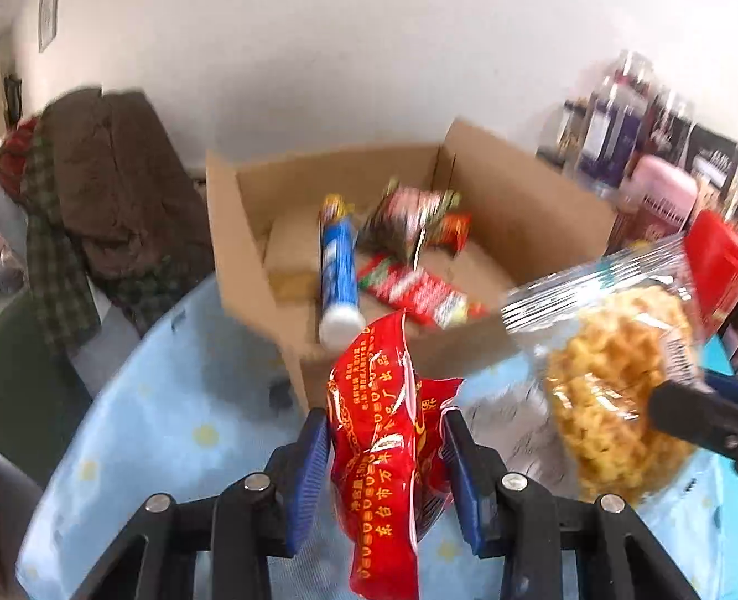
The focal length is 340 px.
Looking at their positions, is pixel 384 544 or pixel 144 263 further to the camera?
pixel 144 263

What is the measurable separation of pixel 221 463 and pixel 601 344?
0.20 metres

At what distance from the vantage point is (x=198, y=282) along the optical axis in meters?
0.71

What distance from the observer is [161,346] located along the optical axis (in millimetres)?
226

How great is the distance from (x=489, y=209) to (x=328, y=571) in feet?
1.09

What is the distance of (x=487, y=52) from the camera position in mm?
418

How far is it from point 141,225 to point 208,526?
2.386 feet

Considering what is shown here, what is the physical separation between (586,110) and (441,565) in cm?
55.5

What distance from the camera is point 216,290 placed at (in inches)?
11.17

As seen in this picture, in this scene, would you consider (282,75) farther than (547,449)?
Yes

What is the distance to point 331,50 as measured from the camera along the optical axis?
1.684ft

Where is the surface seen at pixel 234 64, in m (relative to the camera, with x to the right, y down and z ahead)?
(-0.308, -0.541, 0.592)

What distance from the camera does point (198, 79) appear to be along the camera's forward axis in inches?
25.33

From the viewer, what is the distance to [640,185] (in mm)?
340

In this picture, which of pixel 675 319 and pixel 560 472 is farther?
pixel 560 472

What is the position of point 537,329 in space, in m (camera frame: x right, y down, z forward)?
(0.054, 0.009, 0.100)

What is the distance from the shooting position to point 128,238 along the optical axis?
565 mm

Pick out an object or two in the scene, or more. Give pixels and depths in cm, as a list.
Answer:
- red snack packet [384,453]: 9.1 cm
